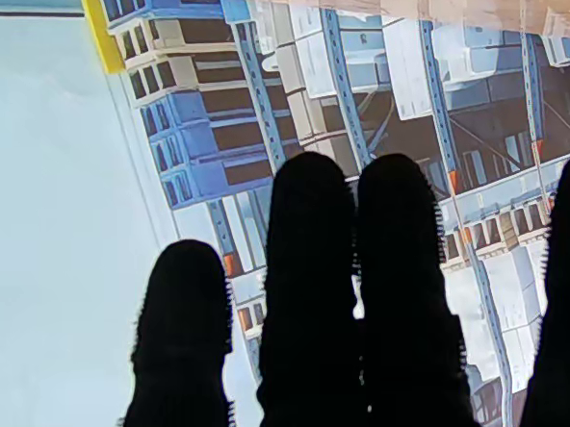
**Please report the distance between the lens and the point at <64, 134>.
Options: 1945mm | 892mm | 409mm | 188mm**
409mm

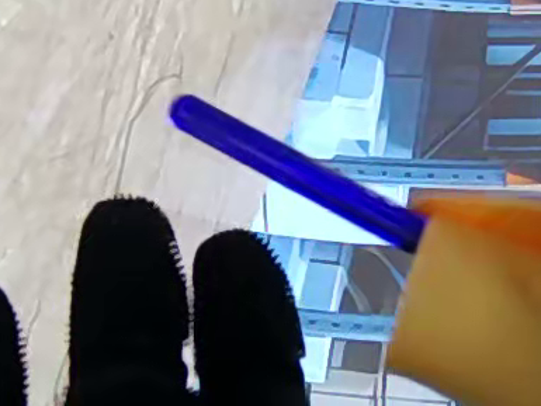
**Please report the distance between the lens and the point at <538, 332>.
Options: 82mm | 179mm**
82mm

